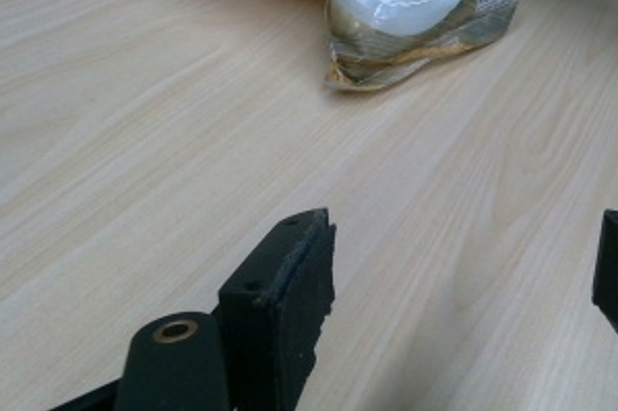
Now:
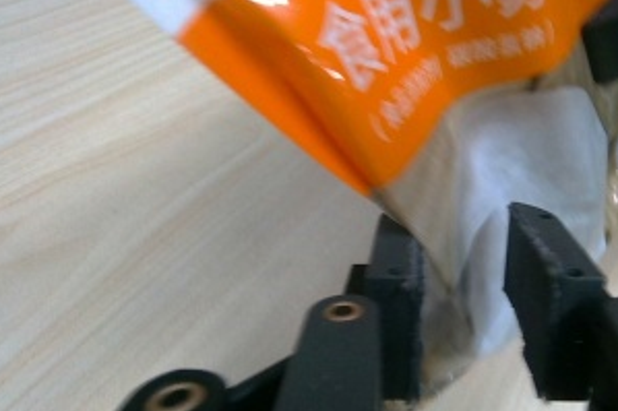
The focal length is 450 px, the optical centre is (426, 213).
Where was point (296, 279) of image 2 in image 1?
[252, 149]
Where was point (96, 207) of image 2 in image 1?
[75, 97]
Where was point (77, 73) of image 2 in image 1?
out of view
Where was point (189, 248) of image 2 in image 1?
[158, 127]
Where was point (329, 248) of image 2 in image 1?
[281, 128]
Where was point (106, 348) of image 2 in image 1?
[89, 195]
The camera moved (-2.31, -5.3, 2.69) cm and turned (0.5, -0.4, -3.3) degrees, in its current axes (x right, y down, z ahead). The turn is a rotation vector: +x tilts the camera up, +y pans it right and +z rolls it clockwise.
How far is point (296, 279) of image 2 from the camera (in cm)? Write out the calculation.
Same point in image 1: (252, 149)
Lens distortion: small
With the camera's turn undone = (252, 149) rotated by (-0.5, 0.4, 3.3) degrees = (260, 143)
Parallax in y = 143 - 279 = -136 px
Pixels from centre = 143 - 213 = -70 px
Depth = (focal length * move down - pixels from centre * move ahead) / parallax = (450 * (-5.3) - (-70) * 2.69) / (-136) = (-2385 - (-188.3)) / (-136) = -2196.7 / (-136) = 16.2 cm
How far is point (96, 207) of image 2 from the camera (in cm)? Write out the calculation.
Same point in image 1: (75, 97)
Lens distortion: small
With the camera's turn undone = (75, 97) rotated by (-0.5, 0.4, 3.3) degrees = (88, 82)
Parallax in y = 82 - 207 = -125 px
Pixels from centre = 82 - 213 = -131 px
Depth = (focal length * move down - pixels from centre * move ahead) / parallax = (450 * (-5.3) - (-131) * 2.69) / (-125) = (-2385 - (-352.39)) / (-125) = -2032.61 / (-125) = 16.3 cm
